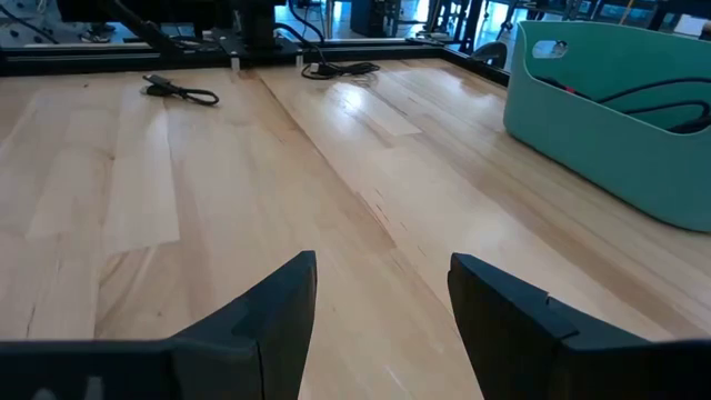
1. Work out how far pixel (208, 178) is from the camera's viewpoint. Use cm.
31.4 centimetres
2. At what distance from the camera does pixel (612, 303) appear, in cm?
23.3 centimetres
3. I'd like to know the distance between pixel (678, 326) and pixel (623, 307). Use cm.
3.0 centimetres
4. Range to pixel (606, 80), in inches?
18.0 inches
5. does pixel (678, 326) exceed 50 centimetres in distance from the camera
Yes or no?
no
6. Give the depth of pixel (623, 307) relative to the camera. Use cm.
23.2 centimetres
